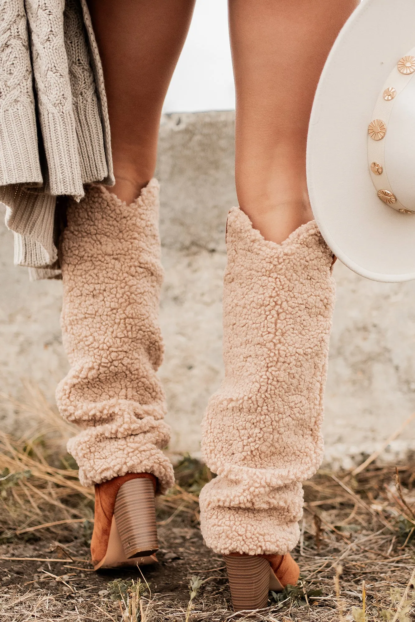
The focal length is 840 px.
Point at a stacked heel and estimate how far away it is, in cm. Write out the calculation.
Pixel: (136, 517)
Edges: (134, 479), (139, 556)
Apparent size = √((139 − 134)² + (556 − 479)²) = 77 px
Actual size ≈ 8.9 cm
Distance = focal length × actual size / apparent size = 840 × 8.9 / 77 = 97.1 cm
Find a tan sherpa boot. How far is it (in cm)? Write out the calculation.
Pixel: (268, 391)
Edges: (247, 584), (296, 229)
Apparent size = √((296 − 247)² + (584 − 229)²) = 358 px
Actual size ≈ 38.2 cm
Distance = focal length × actual size / apparent size = 840 × 38.2 / 358 = 89.6 cm
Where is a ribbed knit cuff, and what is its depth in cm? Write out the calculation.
Pixel: (62, 152)
Edges: (54, 110), (69, 194)
Apparent size = √((69 − 54)² + (194 − 110)²) = 85 px
Actual size ≈ 9.1 cm
Distance = focal length × actual size / apparent size = 840 × 9.1 / 85 = 89.9 cm
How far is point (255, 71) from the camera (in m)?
0.876
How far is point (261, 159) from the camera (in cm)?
89.7
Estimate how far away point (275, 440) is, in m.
0.888
